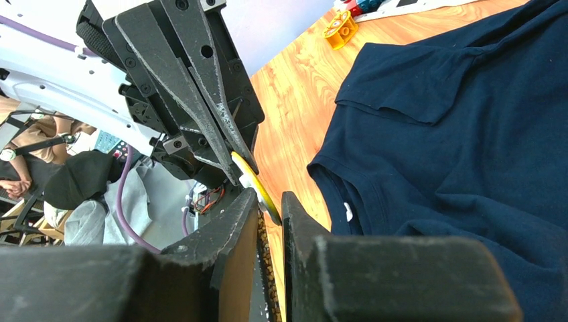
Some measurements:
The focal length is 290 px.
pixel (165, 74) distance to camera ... 16.6 cm
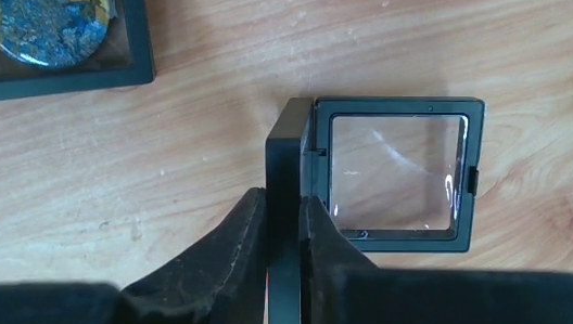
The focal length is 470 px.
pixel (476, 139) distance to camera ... 19.8 cm
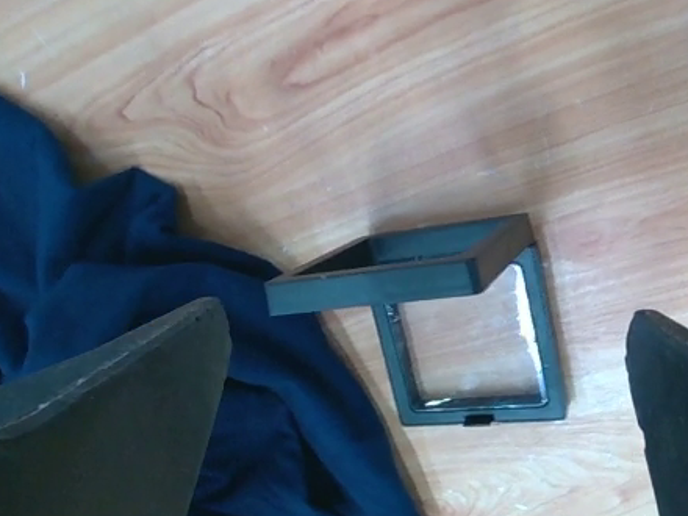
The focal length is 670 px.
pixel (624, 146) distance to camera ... 21.6 cm
